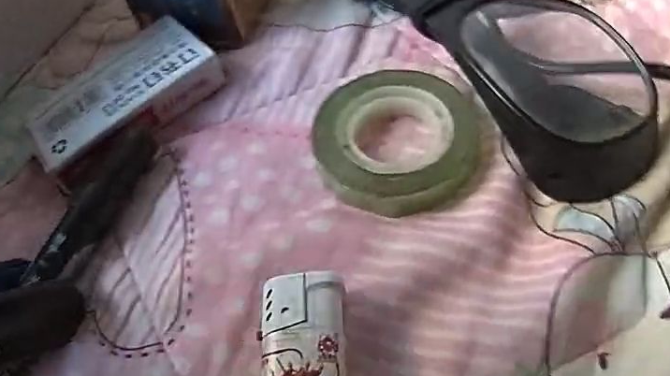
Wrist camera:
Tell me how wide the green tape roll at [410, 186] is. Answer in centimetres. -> 4.8 centimetres
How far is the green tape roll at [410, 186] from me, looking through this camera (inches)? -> 6.0 inches
